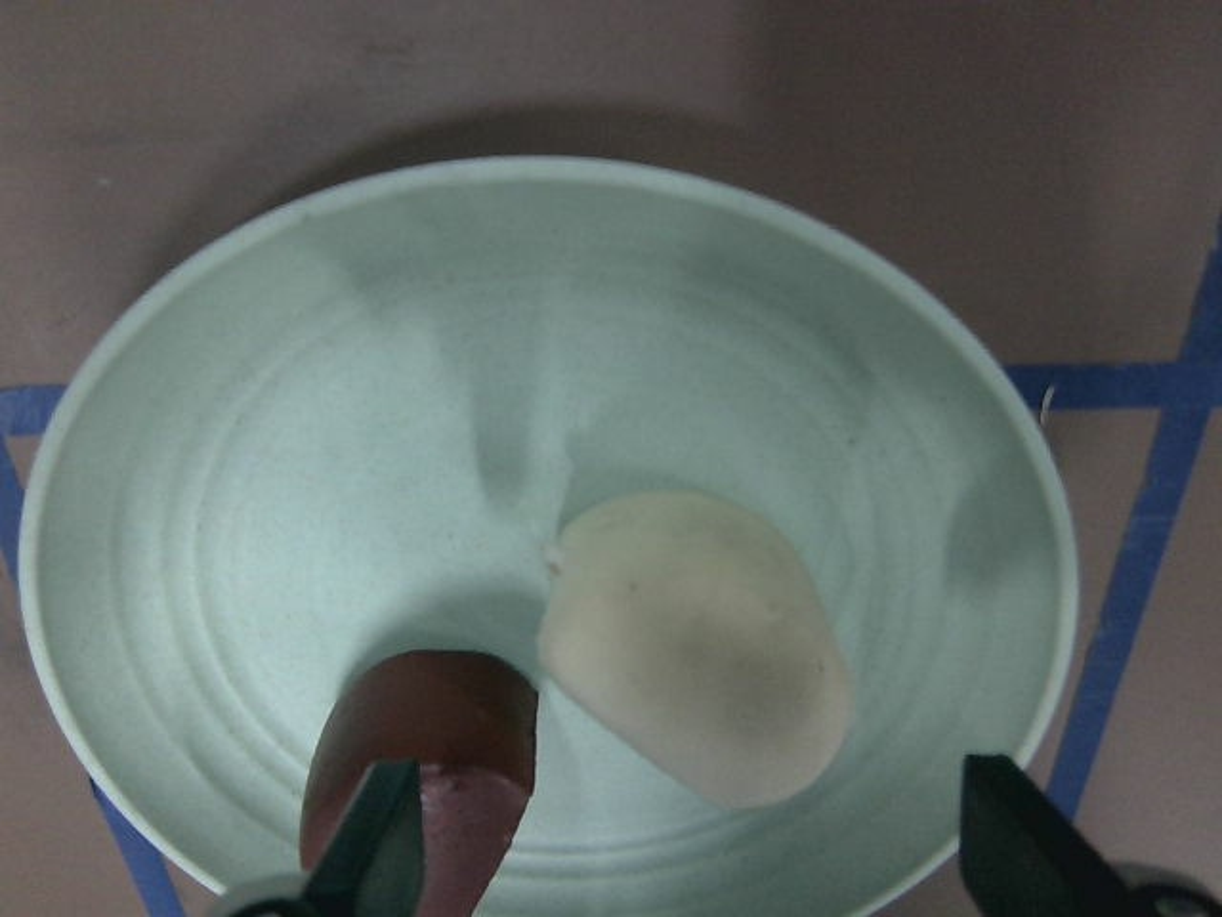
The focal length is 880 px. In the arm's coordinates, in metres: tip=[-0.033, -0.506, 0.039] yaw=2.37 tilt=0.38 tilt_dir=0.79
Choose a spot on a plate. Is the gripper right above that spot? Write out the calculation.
Plate: pixel (312, 469)
Going straight down, the gripper lands at: (684, 778)
Error right in the image: about -0.072 m
Error up in the image: about 0.045 m
Image right, in the arm's axes = (cos(yaw), sin(yaw)) = (cos(2.37), sin(2.37)) = (-0.717, 0.697)
Image up, in the arm's axes = (-sin(yaw), cos(yaw)) = (-0.697, -0.717)
Move = error right * image right + error up * image up = -0.072 * (-0.717, 0.697) + 0.045 * (-0.697, -0.717) = (0.020, -0.082) m
Target = tip + move = (-0.033, -0.506) + (0.020, -0.082) = (-0.013, -0.588) m
Length of the move = sqrt(0.020^2 + (-0.082)^2) = 0.084 m
Lined up (within 0.02 m)? 0.084 >= 0.02, so no
